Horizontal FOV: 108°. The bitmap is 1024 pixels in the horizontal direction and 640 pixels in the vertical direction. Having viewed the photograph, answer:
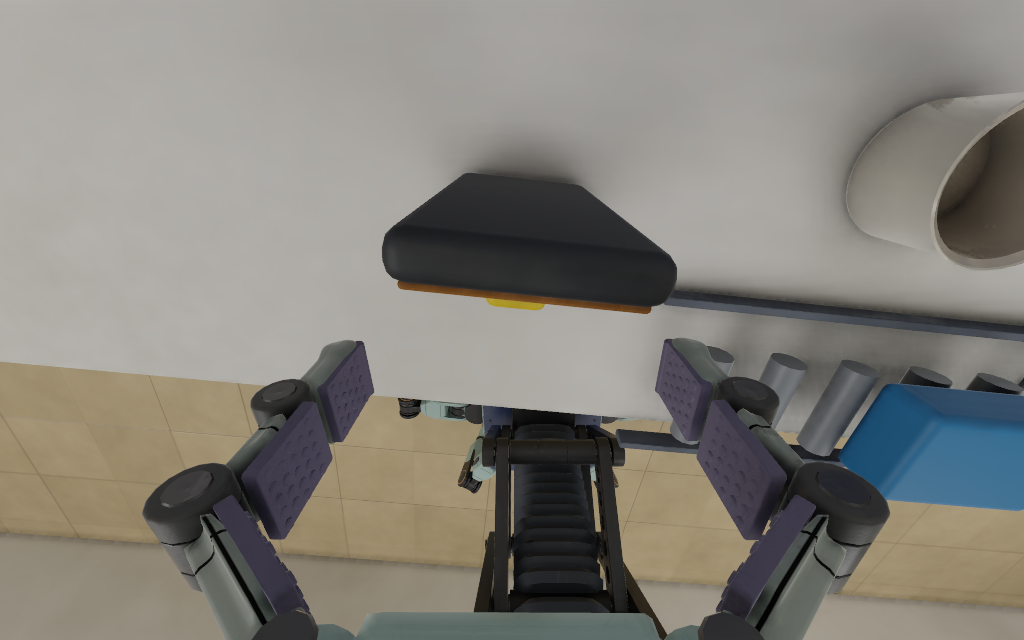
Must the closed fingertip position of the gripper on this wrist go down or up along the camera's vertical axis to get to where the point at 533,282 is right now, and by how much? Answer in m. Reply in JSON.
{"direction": "up", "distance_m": 0.029}

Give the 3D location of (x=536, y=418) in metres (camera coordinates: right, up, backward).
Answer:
(0.061, -0.244, -0.928)

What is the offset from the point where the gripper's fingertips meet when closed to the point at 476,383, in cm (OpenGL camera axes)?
(-3.7, -4.9, -24.4)

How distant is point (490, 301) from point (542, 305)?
30mm

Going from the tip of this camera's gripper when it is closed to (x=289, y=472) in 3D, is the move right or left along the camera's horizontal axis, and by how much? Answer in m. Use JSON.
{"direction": "left", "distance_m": 0.055}

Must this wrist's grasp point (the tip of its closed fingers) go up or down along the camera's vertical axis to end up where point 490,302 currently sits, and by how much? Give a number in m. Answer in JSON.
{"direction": "up", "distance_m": 0.026}

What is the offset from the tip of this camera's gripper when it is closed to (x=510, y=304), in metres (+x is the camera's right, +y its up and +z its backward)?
(-0.001, 0.025, -0.077)

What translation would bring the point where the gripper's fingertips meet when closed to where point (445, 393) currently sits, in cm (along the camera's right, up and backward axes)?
(-7.0, -6.0, -25.1)

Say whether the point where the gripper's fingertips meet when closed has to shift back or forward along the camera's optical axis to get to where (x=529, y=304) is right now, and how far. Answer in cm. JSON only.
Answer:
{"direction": "forward", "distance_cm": 7.6}

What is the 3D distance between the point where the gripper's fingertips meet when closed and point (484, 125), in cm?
21.5

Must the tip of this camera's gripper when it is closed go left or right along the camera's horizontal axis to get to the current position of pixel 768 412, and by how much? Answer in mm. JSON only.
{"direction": "right", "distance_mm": 67}

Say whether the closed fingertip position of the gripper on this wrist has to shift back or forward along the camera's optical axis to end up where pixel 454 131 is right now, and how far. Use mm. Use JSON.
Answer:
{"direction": "forward", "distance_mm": 143}

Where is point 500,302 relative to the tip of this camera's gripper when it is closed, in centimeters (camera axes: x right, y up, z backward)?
(-0.7, 2.6, -7.6)

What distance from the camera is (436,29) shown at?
0.835ft

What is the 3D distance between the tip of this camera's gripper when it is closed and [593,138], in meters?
0.219

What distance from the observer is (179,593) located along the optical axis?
1533 millimetres

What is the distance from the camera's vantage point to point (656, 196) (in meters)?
0.301

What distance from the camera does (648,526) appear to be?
1606mm
